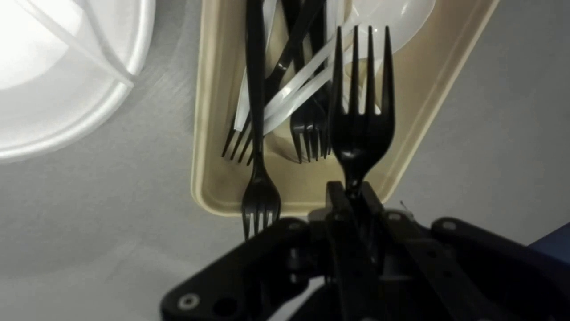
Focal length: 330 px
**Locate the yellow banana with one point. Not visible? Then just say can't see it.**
can't see it

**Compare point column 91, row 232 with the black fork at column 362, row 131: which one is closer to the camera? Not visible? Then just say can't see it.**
the black fork at column 362, row 131

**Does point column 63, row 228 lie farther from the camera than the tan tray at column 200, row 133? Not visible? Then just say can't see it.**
yep

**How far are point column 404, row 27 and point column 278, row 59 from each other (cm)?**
7.7 cm

